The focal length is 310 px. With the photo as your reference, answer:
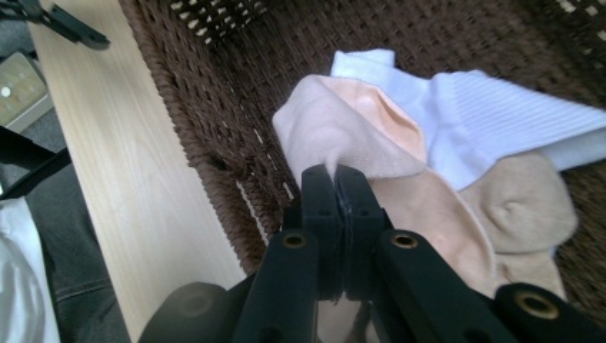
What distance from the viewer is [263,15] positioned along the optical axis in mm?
280

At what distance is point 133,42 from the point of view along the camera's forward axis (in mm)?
316

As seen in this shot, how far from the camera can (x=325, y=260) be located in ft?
0.266

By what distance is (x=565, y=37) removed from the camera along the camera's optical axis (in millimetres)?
229

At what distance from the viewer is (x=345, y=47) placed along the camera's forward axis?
0.260 meters

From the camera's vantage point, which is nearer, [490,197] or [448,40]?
[490,197]

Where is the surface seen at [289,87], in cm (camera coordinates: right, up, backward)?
(-1.1, 7.0, -26.2)

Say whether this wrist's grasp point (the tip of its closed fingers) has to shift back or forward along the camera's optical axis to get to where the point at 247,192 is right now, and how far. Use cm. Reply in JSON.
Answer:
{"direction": "forward", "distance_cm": 7.8}

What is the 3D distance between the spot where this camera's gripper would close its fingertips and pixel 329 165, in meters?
0.013

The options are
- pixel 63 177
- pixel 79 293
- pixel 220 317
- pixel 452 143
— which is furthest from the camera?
pixel 63 177

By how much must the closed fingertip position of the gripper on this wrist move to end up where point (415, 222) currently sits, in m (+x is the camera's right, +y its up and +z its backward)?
(0.062, -0.026, -0.084)

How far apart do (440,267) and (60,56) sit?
1.384 feet

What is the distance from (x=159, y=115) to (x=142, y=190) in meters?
0.072

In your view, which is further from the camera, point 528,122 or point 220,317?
point 528,122

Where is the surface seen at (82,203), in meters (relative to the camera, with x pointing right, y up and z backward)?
(-0.266, -0.039, -0.372)

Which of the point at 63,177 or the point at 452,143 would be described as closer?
the point at 452,143

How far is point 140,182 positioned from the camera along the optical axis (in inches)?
11.07

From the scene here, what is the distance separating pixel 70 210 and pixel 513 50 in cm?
48.2

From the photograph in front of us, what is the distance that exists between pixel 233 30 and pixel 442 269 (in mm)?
274

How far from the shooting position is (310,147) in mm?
136

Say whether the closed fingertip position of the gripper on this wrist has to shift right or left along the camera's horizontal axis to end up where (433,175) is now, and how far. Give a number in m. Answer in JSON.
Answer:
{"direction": "right", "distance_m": 0.073}

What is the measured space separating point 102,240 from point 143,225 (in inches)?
1.70

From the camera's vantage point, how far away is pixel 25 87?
1124 millimetres

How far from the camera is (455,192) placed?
189 mm

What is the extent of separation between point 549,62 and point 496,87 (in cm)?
6.3

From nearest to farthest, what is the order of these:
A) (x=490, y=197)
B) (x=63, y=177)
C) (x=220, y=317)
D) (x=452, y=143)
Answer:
(x=220, y=317) → (x=490, y=197) → (x=452, y=143) → (x=63, y=177)

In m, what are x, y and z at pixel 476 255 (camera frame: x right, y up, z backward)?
(0.103, -0.050, -0.183)
